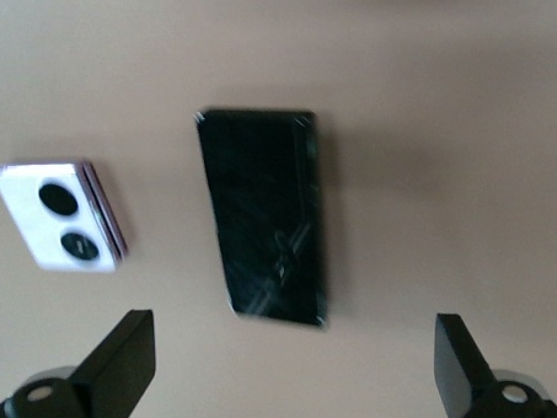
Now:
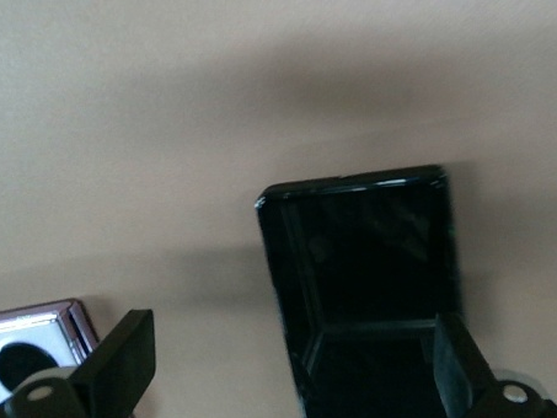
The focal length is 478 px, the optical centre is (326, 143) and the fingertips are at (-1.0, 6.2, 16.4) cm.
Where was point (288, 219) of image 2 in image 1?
[216, 135]
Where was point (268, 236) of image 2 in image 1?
[204, 146]
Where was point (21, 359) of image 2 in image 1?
[55, 194]
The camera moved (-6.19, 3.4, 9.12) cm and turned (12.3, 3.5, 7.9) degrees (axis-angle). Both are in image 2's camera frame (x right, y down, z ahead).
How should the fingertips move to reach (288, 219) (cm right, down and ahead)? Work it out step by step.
In image 1: (216, 135)
Lens distortion: small
Corrected for the turn = (216, 135) rotated by (-12.3, -3.5, -7.9) degrees = (189, 257)
Shift in x = 189 − 288 = -99 px
Pixels from centre = 189 − 326 = -137 px
Depth = (focal length × move right − pixels from centre × move ahead) ÷ shift = (478 × (-6.19) − (-137) × 9.12) ÷ (-99) = (-2958.82 − (-1249.44)) ÷ (-99) = -1709.38 ÷ (-99) = 17.3 cm
Right of the camera = (x − centre x) × depth ÷ focal length = (288 − 326) × 17.3 ÷ 478 = -1.4 cm
Down from the camera = (y − centre y) × depth ÷ focal length = (219 − 143) × 17.3 ÷ 478 = 2.8 cm
From the fingertips = (right, down, depth) − fingertips = (-1.4, 2.8, 17.3) − (-1.0, 6.2, 16.4) = (-0.4, -3.4, 0.9) cm
If I closed now, would that point be between the fingertips? no
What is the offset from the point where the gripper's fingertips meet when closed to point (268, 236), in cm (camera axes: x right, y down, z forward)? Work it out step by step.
In image 1: (204, 146)
Lens distortion: small
Corrected for the turn = (204, 146) rotated by (-12.3, -3.5, -7.9) degrees = (177, 271)
Shift in x = 177 − 268 = -91 px
Pixels from centre = 177 − 326 = -149 px
Depth = (focal length × move right − pixels from centre × move ahead) ÷ shift = (478 × (-6.19) − (-149) × 9.12) ÷ (-91) = (-2958.82 − (-1358.88)) ÷ (-91) = -1599.94 ÷ (-91) = 17.6 cm
Right of the camera = (x − centre x) × depth ÷ focal length = (268 − 326) × 17.6 ÷ 478 = -2.1 cm
Down from the camera = (y − centre y) × depth ÷ focal length = (236 − 143) × 17.6 ÷ 478 = 3.4 cm
From the fingertips = (right, down, depth) − fingertips = (-2.1, 3.4, 17.6) − (-1.0, 6.2, 16.4) = (-1.1, -2.8, 1.2) cm
If I closed now, would that point be between the fingertips? no
